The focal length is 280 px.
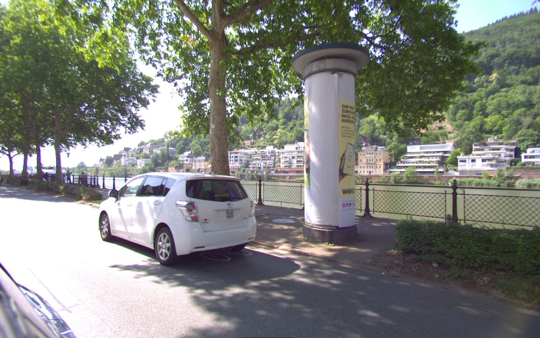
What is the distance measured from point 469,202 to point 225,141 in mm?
7396

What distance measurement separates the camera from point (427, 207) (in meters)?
8.35

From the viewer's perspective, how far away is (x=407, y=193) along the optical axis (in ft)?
28.6

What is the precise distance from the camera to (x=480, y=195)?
7447mm

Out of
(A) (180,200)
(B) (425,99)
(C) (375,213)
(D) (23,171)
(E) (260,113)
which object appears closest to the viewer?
(A) (180,200)

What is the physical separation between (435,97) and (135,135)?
31.3m

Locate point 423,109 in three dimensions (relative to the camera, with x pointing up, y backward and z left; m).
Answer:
(2.24, -10.96, -6.15)

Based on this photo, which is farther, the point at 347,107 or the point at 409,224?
the point at 409,224

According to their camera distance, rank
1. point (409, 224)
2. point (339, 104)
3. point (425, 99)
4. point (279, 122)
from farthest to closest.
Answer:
point (279, 122) → point (425, 99) → point (409, 224) → point (339, 104)

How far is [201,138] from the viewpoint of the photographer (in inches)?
527

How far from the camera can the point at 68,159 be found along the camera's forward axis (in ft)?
107

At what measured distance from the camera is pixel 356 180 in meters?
6.54

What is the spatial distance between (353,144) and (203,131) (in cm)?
896

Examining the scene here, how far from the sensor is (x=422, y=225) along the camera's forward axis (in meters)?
8.35

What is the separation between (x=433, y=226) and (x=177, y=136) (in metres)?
11.6

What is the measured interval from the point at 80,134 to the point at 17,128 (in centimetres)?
1015

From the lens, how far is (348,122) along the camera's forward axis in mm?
6289

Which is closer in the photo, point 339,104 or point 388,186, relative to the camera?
point 339,104

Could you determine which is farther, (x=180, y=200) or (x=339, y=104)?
(x=339, y=104)

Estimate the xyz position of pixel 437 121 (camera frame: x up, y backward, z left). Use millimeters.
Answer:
(1841, -11420, -6984)

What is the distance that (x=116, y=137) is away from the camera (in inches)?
1353

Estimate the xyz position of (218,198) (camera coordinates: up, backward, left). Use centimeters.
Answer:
(-44, -412, 70)

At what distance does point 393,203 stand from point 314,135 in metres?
4.24
